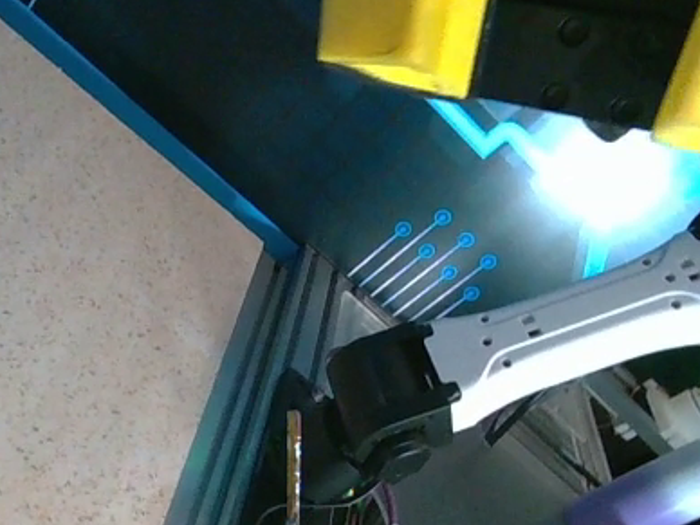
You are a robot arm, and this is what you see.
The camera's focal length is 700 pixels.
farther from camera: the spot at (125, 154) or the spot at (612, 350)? The spot at (125, 154) is the farther one.
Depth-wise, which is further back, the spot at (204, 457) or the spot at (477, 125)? The spot at (477, 125).
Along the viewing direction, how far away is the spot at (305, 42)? About 26.9 in.
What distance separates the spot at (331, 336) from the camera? I'd say 27.6 in.
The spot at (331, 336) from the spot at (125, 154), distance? 10.3 in
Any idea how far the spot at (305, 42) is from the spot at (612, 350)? The distance is about 15.9 in.
